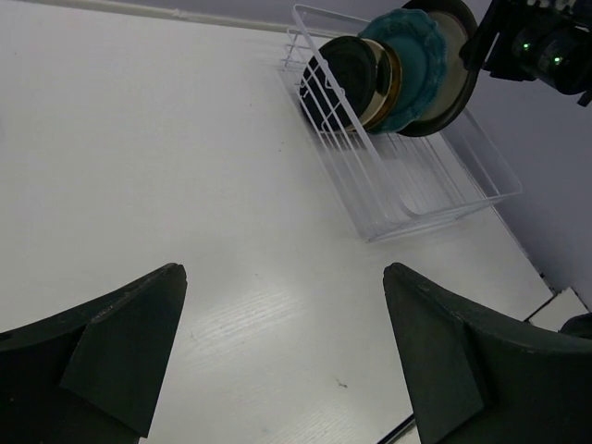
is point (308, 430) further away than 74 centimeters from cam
nope

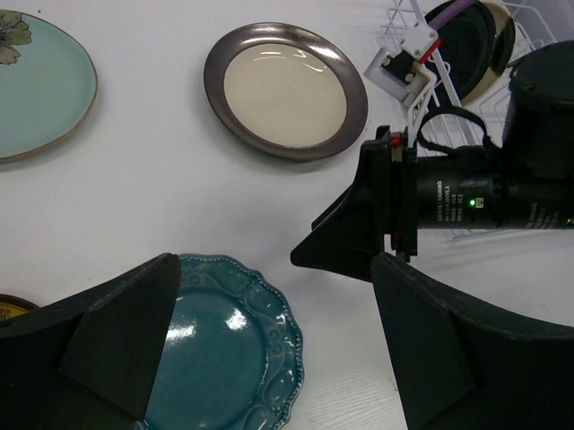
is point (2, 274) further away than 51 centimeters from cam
nope

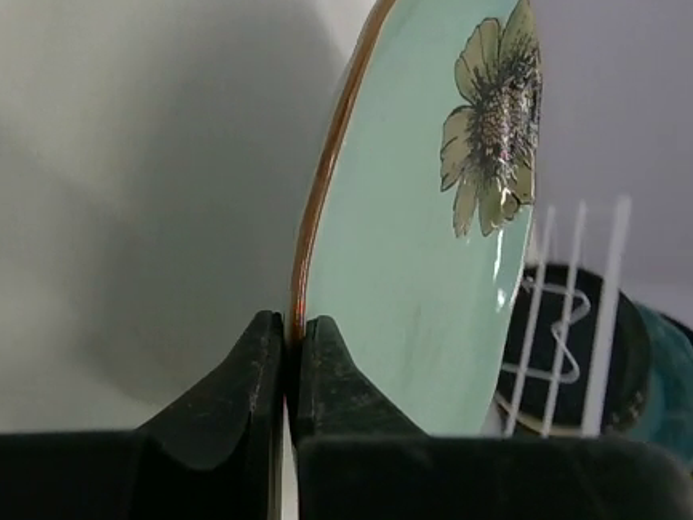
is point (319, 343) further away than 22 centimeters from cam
nope

